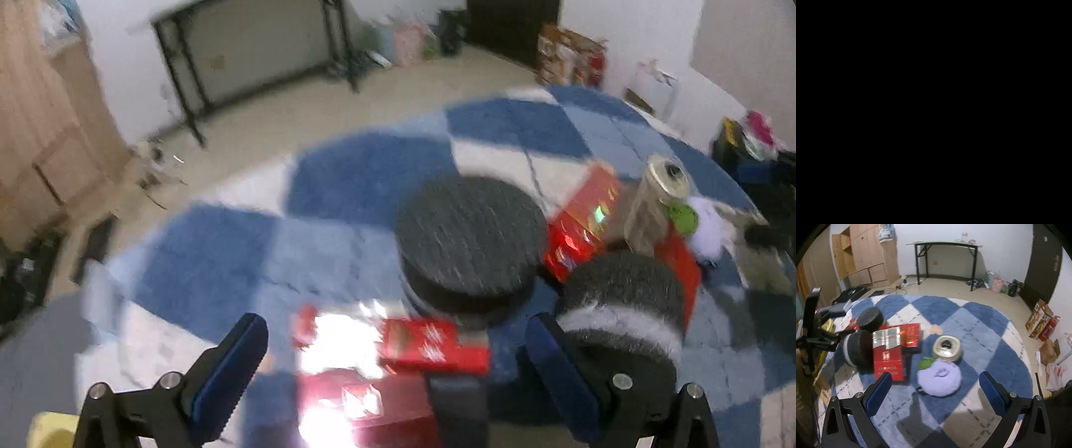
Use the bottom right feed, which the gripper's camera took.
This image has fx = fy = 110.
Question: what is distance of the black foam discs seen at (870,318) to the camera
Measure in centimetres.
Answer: Approximately 20.2 centimetres.

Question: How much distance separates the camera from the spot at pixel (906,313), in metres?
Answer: About 0.267 metres from the camera.

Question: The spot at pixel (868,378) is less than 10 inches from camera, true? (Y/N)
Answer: Y.

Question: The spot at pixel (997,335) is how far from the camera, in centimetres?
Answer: Somewhere near 20.4 centimetres.

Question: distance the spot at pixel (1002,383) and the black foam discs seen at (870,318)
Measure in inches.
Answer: About 11.5 inches apart.

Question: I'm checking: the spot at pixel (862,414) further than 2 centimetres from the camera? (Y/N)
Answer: Y.

